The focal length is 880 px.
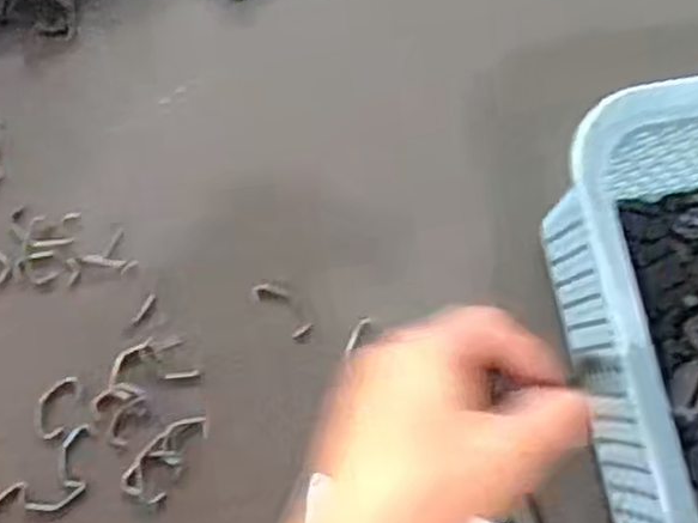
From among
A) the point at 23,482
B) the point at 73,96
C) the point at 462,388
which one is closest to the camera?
the point at 462,388

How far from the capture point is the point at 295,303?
20.72 inches

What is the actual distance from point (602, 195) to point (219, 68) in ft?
0.77

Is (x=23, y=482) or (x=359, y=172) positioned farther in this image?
(x=359, y=172)

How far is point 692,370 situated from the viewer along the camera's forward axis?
53.9cm

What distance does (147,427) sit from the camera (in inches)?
19.19

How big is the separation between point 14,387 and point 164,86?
0.20 metres

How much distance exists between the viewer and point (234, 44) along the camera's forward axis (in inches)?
21.25

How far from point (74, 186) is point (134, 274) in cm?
6.3

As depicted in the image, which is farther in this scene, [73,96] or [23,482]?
[73,96]

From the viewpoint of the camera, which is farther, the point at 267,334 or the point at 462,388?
the point at 267,334

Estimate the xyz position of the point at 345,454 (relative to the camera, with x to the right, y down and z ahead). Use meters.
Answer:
(-0.002, 0.063, 0.290)

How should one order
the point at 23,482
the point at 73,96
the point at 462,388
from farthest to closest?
the point at 73,96 > the point at 23,482 > the point at 462,388

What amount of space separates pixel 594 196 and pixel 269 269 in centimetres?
18.6

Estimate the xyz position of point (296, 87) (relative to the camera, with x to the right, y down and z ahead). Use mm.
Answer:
(-34, -107, 548)

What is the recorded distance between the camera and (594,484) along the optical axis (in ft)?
1.76

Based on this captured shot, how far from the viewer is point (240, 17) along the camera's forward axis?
0.55 meters

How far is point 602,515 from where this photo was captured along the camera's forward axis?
0.54m

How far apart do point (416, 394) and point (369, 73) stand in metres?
0.31

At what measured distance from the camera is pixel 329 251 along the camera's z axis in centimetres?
54.2

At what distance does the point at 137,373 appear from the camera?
492 mm

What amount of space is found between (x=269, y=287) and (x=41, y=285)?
133 millimetres

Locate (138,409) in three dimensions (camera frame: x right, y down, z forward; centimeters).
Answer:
(-12.0, 8.4, 48.8)
